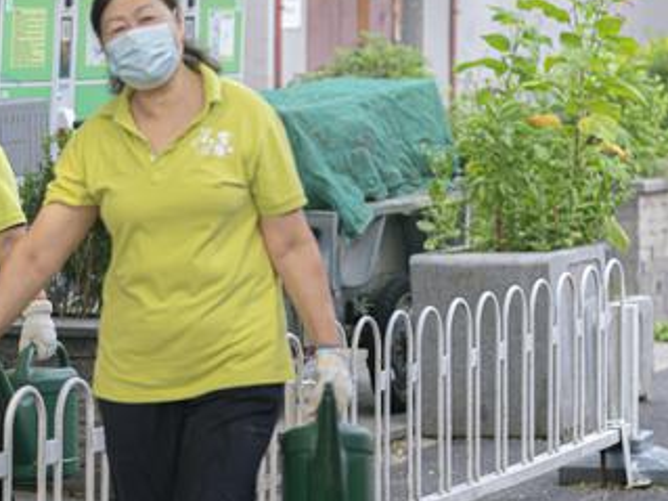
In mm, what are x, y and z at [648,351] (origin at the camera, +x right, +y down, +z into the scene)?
(1396, 447, 12942)

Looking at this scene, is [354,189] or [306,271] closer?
[306,271]

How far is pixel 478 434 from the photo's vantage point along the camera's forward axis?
33.5ft

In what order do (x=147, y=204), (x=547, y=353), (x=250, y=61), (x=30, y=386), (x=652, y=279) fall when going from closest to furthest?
(x=147, y=204) → (x=30, y=386) → (x=547, y=353) → (x=652, y=279) → (x=250, y=61)

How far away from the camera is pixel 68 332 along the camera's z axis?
36.0 ft

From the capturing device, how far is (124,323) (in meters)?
6.53

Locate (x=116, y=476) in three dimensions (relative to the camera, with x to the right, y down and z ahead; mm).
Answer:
(-492, 511, 6564)

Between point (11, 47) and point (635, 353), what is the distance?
16.2ft

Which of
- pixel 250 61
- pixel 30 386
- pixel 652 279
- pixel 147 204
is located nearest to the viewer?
pixel 147 204

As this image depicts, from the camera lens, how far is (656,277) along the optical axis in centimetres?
1606

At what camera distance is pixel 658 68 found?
20.8 metres

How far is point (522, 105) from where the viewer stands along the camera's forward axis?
39.9 feet

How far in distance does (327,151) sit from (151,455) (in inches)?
222

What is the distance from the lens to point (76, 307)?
37.2 feet

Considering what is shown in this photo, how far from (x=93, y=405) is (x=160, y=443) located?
156cm

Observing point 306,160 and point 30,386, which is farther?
point 306,160

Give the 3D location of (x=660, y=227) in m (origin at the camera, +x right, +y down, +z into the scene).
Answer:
(1.79, -0.13, 15.95)

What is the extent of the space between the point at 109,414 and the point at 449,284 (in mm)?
5638

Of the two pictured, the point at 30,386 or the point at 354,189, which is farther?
the point at 354,189

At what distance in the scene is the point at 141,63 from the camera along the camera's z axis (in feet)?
21.4

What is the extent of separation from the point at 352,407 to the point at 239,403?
5.54 feet

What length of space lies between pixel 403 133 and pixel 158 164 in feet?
21.1

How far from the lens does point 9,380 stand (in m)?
7.95
